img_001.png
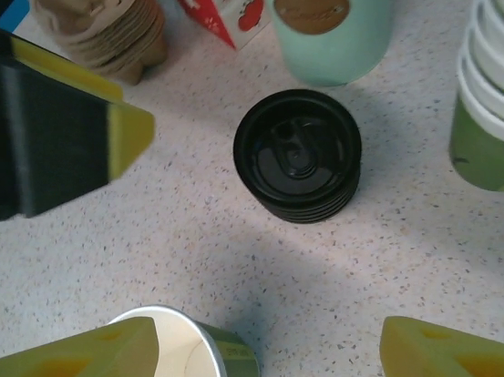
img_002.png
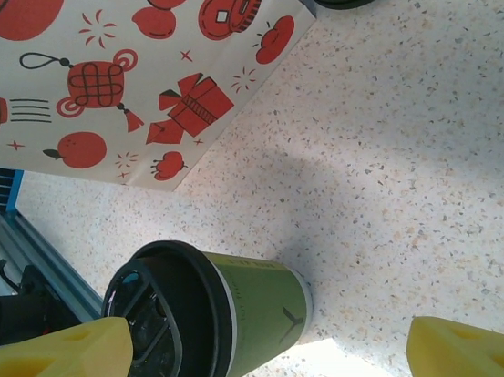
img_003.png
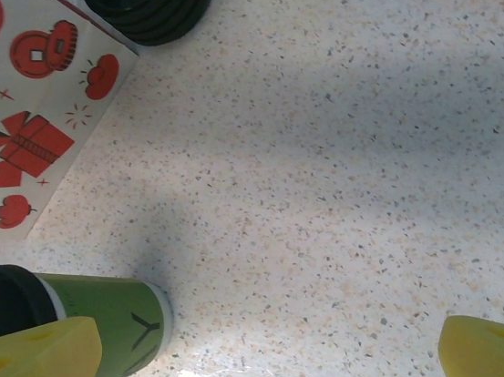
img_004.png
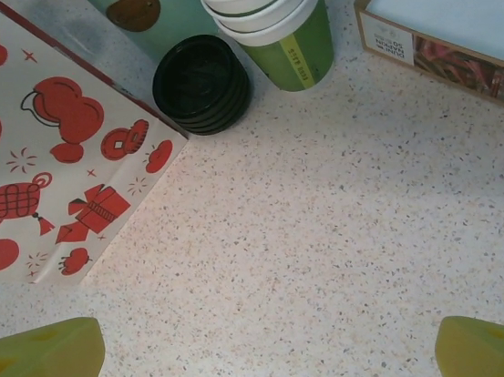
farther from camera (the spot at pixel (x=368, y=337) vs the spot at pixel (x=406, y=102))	spot at pixel (x=406, y=102)
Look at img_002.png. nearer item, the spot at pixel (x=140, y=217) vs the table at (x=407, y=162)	table at (x=407, y=162)
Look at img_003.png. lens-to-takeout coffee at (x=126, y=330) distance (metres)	0.210
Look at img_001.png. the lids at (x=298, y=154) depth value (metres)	0.271
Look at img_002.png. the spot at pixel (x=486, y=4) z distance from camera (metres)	0.208
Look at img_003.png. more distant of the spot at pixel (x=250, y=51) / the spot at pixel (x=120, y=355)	spot at pixel (x=250, y=51)
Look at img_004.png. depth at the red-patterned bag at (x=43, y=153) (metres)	0.290
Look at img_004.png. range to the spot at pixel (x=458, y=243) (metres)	0.259
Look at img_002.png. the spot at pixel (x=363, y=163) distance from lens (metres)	0.242
